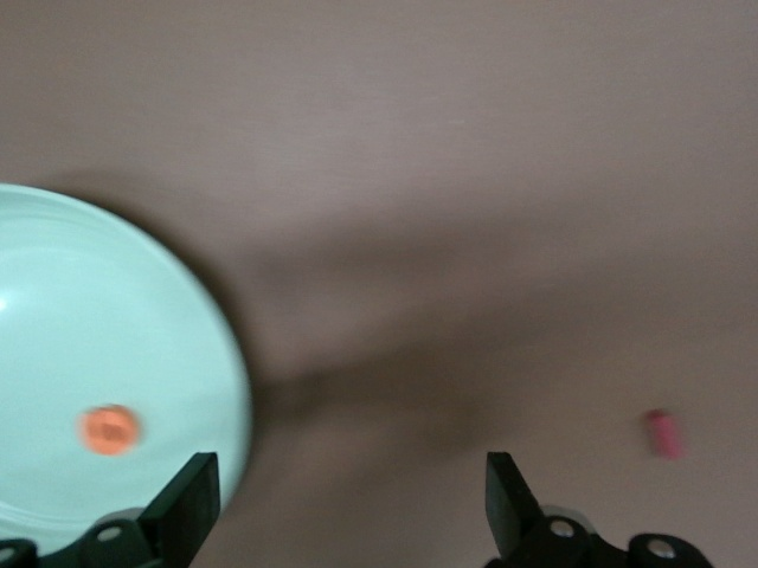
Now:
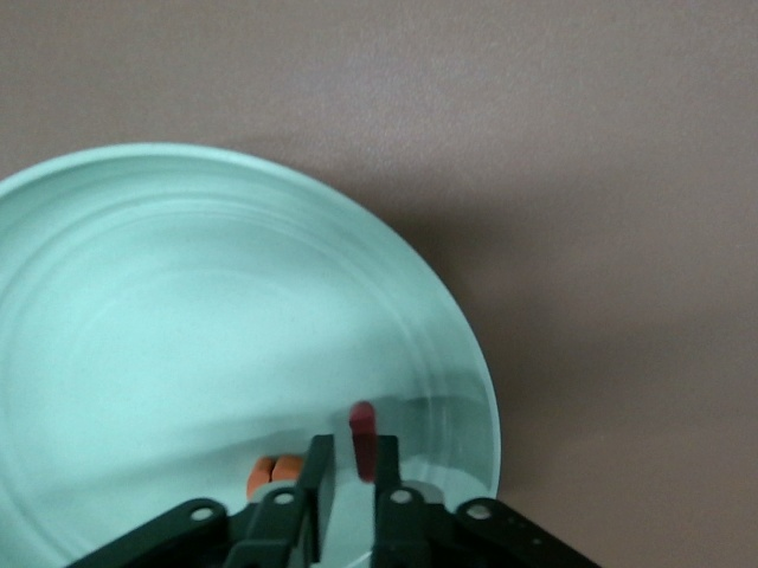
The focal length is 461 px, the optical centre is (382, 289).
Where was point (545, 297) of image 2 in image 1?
[282, 277]
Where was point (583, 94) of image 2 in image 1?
[283, 135]
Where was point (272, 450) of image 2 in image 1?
[98, 402]
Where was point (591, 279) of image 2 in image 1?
[313, 263]
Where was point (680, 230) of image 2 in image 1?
[369, 223]
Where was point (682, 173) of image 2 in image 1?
[362, 184]
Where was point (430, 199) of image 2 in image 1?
[189, 214]
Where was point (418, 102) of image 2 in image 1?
[170, 148]
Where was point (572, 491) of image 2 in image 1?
[330, 421]
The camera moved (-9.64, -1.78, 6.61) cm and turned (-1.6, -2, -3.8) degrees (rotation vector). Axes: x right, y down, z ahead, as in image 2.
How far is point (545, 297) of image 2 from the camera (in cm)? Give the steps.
In image 1: (282, 277)
Lens distortion: small
With the camera's turn undone = (282, 277) rotated by (1.6, 2, 3.8) degrees = (300, 258)
Parallax in x = 300 − 545 = -245 px
Pixels from centre = 300 − 382 = -82 px
Depth = (focal length × move right − pixels from centre × move ahead) / parallax = (461 × (-9.64) − (-82) × 6.61) / (-245) = (-4444.04 − (-542.02)) / (-245) = -3902.02 / (-245) = 15.9 cm
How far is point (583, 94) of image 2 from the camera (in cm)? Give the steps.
In image 1: (283, 135)
Lens distortion: small
With the camera's turn undone = (283, 135) rotated by (1.6, 2, 3.8) degrees = (310, 116)
Parallax in x = 310 − 583 = -273 px
Pixels from centre = 310 − 382 = -72 px
Depth = (focal length × move right − pixels from centre × move ahead) / parallax = (461 × (-9.64) − (-72) × 6.61) / (-273) = (-4444.04 − (-475.92)) / (-273) = -3968.12 / (-273) = 14.5 cm
